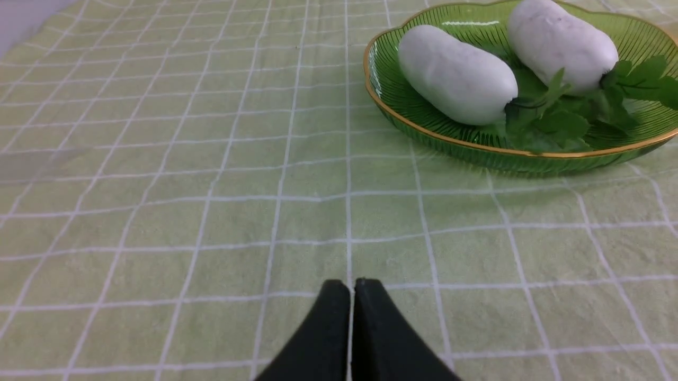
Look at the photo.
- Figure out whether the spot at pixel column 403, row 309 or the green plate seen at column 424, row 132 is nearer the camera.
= spot at pixel column 403, row 309
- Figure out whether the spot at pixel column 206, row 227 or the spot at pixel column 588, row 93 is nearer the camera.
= spot at pixel column 206, row 227
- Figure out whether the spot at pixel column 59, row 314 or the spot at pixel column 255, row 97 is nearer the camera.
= spot at pixel column 59, row 314
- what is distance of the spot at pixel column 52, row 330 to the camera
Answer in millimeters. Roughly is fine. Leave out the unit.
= 261
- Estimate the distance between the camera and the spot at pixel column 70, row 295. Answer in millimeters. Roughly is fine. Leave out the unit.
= 279
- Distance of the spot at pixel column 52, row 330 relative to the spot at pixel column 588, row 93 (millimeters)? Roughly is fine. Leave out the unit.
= 391
